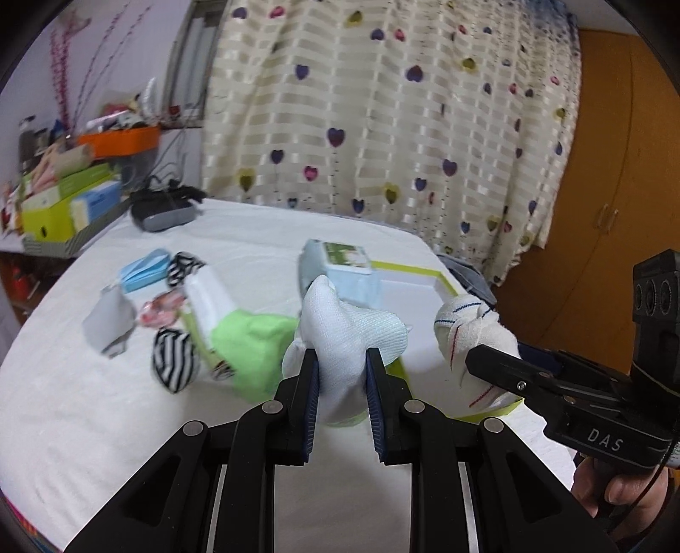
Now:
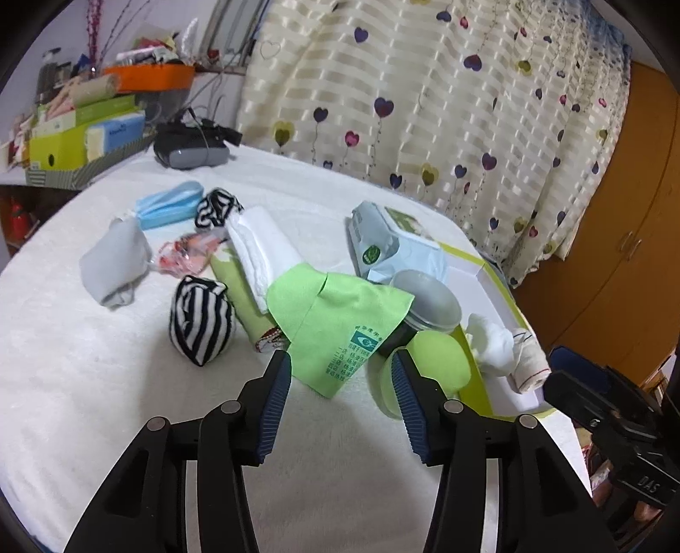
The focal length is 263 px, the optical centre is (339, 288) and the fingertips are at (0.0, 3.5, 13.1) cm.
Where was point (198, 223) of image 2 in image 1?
[169, 282]
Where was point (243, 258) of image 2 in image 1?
[196, 310]
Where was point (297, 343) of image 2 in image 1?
[240, 371]
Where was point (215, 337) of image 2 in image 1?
[183, 371]
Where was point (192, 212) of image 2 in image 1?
[164, 273]
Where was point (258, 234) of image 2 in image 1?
[206, 290]
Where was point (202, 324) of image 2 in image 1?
[172, 363]
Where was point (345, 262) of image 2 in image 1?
[294, 298]
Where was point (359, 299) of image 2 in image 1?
[281, 332]
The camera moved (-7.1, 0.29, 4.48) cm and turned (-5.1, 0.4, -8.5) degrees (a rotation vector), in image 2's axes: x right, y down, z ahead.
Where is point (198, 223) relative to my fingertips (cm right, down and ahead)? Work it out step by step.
Match in image 1: (169, 282)
Lens distortion: too large to triangulate
Depth: about 24.8 cm
Right of the camera: about -15.3 cm
Down from the camera: about -7.1 cm
Offset = (right, down, depth) - fingertips = (-15.3, -7.1, 24.8) - (0.0, 3.5, 13.1) = (-15.3, -10.6, 11.7) cm
Would the fingertips close on that exact spot? no
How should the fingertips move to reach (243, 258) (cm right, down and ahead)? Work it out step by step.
Match in image 1: (196, 310)
Lens distortion: too large to triangulate
Depth: about 18.2 cm
Right of the camera: about -7.0 cm
Down from the camera: about -2.2 cm
Offset = (right, down, depth) - fingertips = (-7.0, -2.2, 18.2) - (0.0, 3.5, 13.1) = (-7.0, -5.7, 5.1) cm
Would the fingertips close on that exact spot? no
